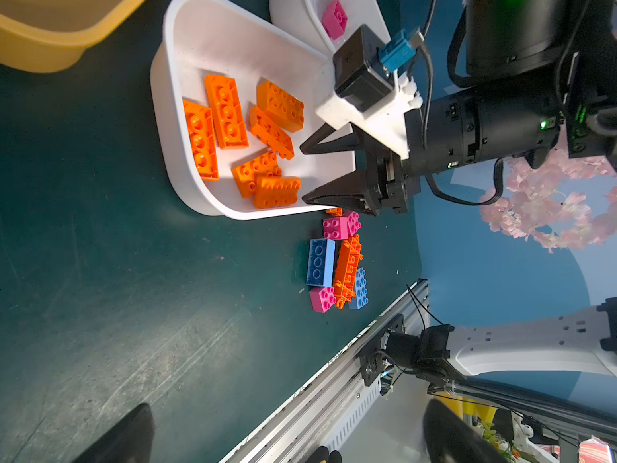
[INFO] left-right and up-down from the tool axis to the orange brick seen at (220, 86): 0.066 m left / 0.112 m up
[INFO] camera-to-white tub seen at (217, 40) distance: 0.247 m
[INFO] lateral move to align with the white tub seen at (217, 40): 0.062 m left
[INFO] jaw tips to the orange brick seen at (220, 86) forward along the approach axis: 0.250 m
